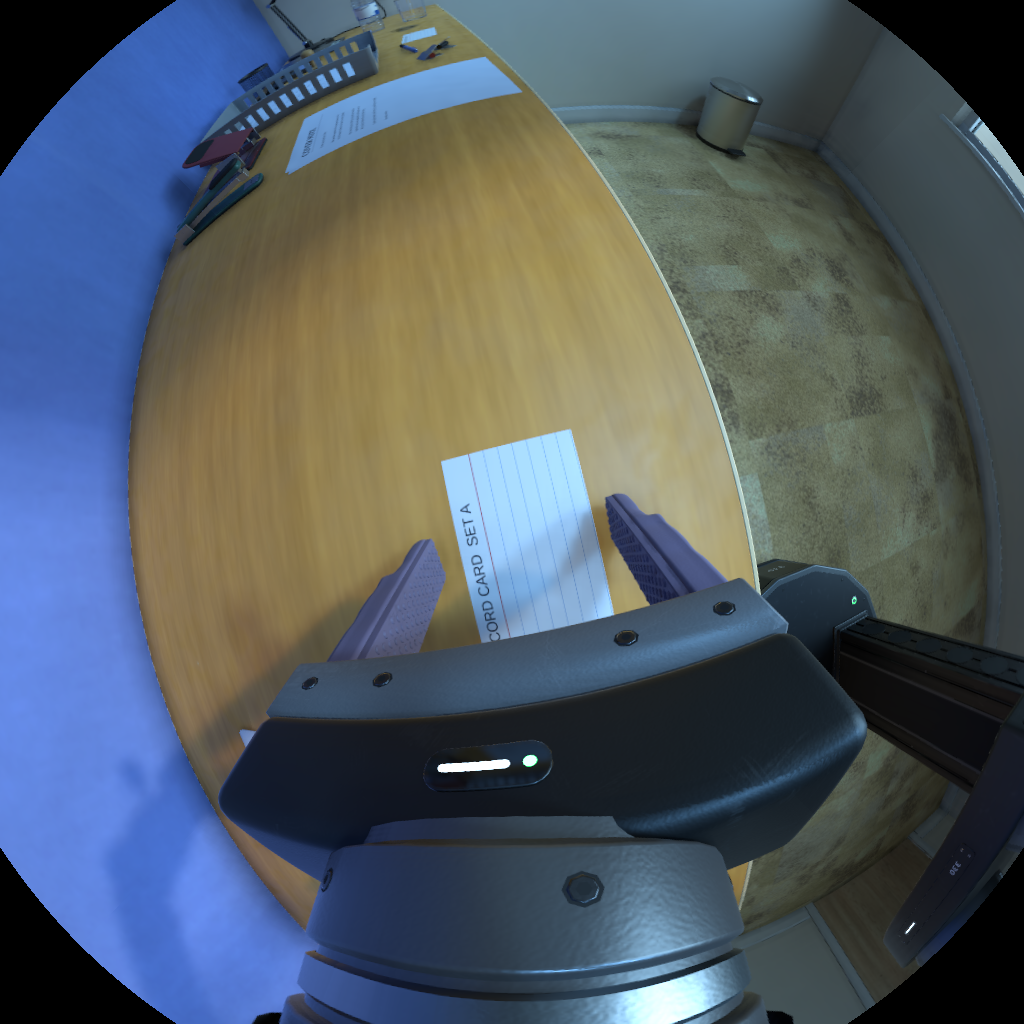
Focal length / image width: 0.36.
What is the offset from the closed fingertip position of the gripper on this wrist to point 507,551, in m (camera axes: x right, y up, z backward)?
(-0.008, -0.008, -0.017)

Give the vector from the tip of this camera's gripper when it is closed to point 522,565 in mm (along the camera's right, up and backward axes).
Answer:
(1, -16, -15)

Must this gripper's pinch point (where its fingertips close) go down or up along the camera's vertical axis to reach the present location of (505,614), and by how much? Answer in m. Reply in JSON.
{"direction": "down", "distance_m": 0.043}

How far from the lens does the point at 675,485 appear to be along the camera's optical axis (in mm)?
194

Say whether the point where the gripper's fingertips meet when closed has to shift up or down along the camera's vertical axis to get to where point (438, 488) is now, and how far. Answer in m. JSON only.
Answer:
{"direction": "up", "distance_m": 0.027}

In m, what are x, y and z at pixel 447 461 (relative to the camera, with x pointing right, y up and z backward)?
(-0.037, 0.029, -0.208)

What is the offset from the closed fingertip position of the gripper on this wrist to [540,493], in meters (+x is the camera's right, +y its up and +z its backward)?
(0.010, 0.024, -0.016)

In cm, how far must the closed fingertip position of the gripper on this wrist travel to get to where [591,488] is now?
4.9

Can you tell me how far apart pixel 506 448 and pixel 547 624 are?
10.1cm

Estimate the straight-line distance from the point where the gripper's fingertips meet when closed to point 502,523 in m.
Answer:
0.022

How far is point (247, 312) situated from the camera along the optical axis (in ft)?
0.782

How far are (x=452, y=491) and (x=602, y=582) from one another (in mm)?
98

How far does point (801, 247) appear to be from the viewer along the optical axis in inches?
34.76

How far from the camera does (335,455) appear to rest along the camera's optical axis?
8.56 inches

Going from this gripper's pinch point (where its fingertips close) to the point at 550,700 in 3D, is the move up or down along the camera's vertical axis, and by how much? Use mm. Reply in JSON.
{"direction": "down", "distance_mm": 18}

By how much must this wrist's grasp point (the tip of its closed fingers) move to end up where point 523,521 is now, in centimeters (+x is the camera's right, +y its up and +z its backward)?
(0.1, 0.9, -1.7)

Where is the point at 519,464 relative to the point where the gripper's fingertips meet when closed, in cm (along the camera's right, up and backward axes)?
(-0.1, 4.0, -1.8)

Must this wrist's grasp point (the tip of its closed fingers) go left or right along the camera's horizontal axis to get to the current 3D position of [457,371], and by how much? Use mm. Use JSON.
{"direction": "left", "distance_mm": 38}

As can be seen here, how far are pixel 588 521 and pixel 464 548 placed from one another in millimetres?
70

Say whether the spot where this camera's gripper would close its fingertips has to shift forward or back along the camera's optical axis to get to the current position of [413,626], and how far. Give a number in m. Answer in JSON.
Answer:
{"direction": "back", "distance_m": 0.050}
